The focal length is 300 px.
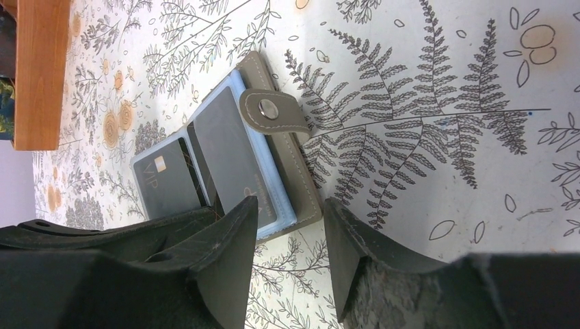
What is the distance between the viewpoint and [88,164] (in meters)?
0.365

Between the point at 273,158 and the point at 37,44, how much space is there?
1.315ft

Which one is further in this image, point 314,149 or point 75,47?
point 75,47

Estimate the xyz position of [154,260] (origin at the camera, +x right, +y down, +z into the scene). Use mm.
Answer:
(-34, 23, 71)

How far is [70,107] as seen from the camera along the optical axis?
39.4 cm

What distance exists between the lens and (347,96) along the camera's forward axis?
14.3cm

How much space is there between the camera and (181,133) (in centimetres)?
20.9

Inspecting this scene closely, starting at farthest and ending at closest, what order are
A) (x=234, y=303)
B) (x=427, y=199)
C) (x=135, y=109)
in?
(x=135, y=109) > (x=427, y=199) > (x=234, y=303)

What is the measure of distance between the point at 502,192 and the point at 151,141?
0.258 meters

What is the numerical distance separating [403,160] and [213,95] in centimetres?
11.8

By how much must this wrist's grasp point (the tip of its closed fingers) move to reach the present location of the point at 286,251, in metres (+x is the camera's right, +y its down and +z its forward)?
(-0.003, 0.030, 0.024)

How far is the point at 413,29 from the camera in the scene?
122 mm

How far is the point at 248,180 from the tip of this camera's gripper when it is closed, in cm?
3.3

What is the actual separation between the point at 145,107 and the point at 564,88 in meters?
0.282

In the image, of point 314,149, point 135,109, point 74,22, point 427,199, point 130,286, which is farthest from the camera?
point 74,22

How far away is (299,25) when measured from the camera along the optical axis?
15.7cm

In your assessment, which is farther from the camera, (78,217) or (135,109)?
(78,217)

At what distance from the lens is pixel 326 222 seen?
5.68 inches

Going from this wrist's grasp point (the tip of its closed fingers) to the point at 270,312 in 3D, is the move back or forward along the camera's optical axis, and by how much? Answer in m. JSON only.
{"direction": "forward", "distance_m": 0.035}

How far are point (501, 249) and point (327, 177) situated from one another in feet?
0.255

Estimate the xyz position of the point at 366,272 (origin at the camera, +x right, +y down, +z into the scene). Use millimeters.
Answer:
(17, 24, 67)

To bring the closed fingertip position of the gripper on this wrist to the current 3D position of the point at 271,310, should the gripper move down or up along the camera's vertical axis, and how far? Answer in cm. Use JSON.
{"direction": "down", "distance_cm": 7.0}

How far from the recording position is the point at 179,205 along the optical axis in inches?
8.50

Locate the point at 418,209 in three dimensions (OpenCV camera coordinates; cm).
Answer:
(5.4, 1.8, 12.5)

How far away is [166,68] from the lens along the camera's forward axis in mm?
241

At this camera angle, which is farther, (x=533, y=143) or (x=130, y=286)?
(x=533, y=143)

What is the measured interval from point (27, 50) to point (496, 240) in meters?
0.508
